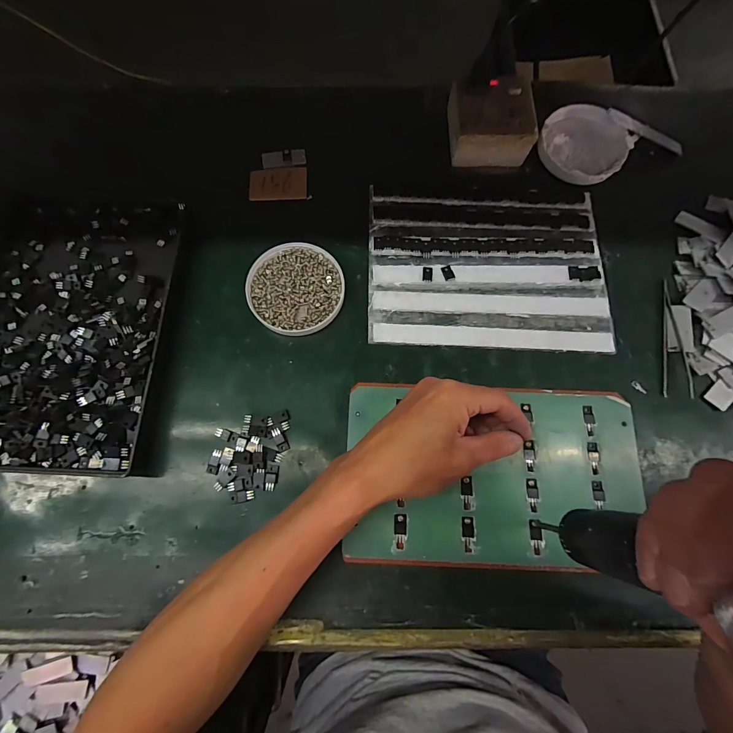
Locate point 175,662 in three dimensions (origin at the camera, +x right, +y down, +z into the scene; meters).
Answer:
(-0.119, 0.185, 0.221)

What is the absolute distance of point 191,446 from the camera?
333 millimetres

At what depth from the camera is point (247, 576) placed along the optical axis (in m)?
0.232

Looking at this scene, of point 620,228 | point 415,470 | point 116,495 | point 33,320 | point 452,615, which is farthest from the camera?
point 620,228

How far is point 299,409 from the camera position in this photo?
0.340 meters

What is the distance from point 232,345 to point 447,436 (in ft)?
0.773

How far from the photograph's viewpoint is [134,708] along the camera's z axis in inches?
8.42

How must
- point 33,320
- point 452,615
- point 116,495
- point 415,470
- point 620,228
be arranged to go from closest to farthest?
1. point 415,470
2. point 452,615
3. point 116,495
4. point 33,320
5. point 620,228

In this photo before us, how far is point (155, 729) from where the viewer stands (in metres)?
0.211

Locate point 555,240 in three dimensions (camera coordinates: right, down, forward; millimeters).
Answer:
(205, -136, 384)

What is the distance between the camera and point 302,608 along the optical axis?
0.298 metres

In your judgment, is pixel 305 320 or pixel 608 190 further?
pixel 608 190

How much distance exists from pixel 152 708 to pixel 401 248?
1.331ft

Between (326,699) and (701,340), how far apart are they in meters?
0.568

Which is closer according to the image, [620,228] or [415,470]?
[415,470]

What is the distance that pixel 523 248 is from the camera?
1.250ft

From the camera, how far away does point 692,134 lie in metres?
0.429

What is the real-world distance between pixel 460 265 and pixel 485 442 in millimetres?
204

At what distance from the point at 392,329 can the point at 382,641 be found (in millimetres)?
272

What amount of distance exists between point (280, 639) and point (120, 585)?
14.3cm

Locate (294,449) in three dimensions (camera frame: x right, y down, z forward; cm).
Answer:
(-6.7, 7.7, 32.9)

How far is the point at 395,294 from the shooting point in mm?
366

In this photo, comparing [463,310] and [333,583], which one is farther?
[463,310]
